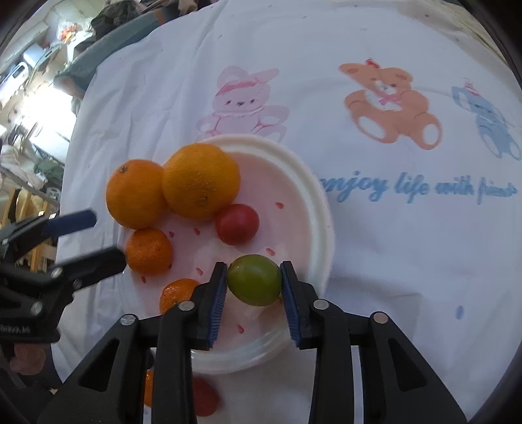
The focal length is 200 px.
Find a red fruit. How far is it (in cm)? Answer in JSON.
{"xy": [237, 223], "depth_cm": 14.1}
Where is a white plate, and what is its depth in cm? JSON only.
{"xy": [313, 208], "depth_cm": 12.7}
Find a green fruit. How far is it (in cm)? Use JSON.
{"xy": [254, 279], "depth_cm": 10.2}
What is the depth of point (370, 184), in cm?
12.9
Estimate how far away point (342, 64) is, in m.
0.172
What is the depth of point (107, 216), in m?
0.207
